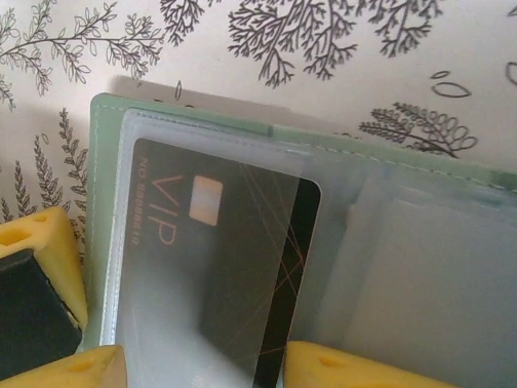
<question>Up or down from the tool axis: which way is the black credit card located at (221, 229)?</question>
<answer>up</answer>
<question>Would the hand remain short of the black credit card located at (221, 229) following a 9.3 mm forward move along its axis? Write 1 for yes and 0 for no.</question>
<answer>1</answer>
